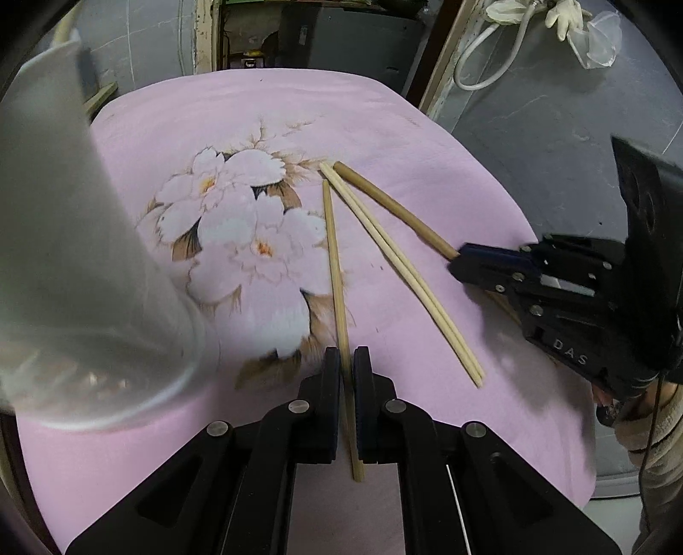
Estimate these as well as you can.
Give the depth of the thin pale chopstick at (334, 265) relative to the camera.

15.2 cm

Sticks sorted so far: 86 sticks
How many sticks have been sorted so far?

86 sticks

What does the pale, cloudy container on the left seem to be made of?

It seems to be made of translucent plastic.

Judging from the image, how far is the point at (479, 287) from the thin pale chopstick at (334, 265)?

10.2 cm

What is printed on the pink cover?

Pale flowers with brown leaves

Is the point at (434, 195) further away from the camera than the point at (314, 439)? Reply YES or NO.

YES

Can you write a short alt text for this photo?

Two black grippers reach for thin wooden sticks on a pink-covered surface beside a cloudy container.

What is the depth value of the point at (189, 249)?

13.3 cm

